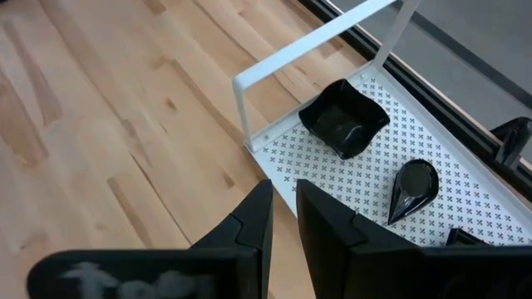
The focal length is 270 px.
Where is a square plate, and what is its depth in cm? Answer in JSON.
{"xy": [345, 119], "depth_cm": 37.2}
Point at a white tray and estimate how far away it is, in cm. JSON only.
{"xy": [465, 179], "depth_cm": 34.2}
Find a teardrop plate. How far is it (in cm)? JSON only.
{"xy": [413, 187], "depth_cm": 32.6}
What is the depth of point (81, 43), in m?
0.439
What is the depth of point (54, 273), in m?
0.036
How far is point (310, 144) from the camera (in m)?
0.364
